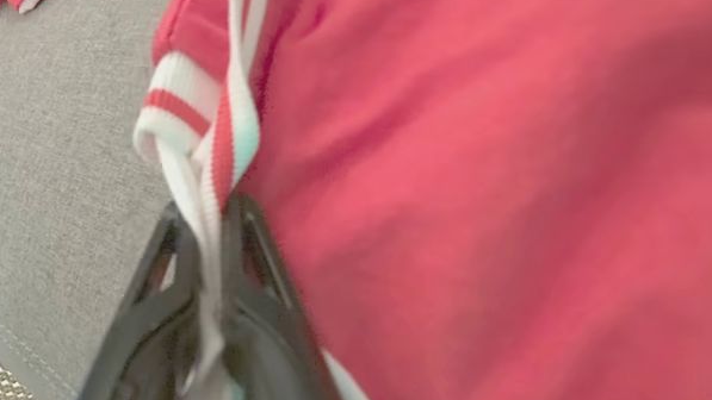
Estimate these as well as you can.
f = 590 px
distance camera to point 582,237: 4.4 inches
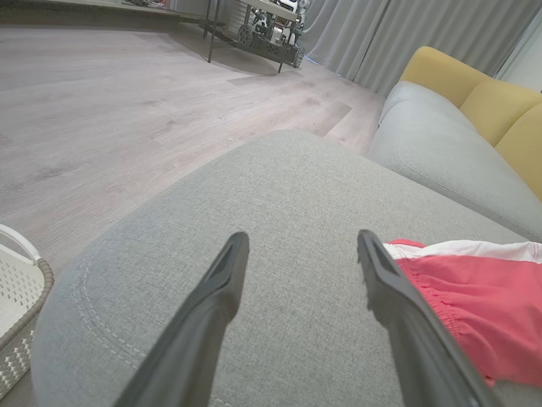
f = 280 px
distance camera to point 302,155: 16.8 inches
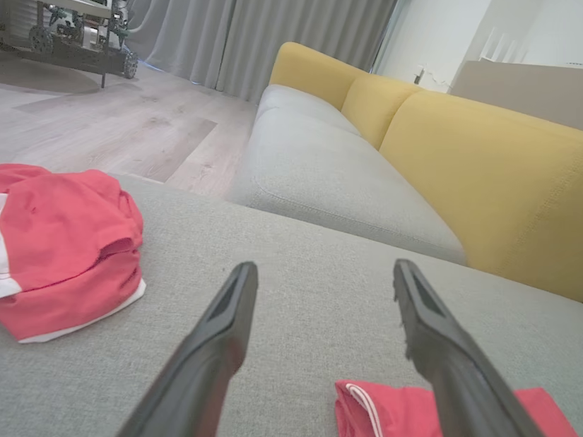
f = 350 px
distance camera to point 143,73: 111.6 inches
